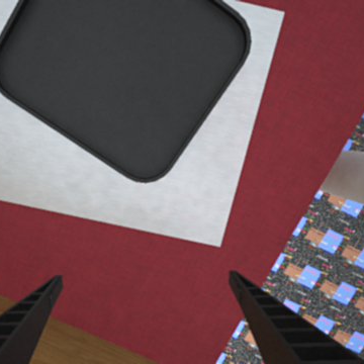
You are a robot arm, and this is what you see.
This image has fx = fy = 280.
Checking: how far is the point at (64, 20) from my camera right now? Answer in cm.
about 38.3 centimeters
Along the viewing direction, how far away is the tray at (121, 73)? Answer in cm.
about 40.4 centimeters
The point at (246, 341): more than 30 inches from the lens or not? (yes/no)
yes
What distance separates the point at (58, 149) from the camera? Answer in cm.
about 41.3 centimeters
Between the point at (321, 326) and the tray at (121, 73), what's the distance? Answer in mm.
about 1724 millimeters
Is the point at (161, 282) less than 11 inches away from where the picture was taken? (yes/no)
no
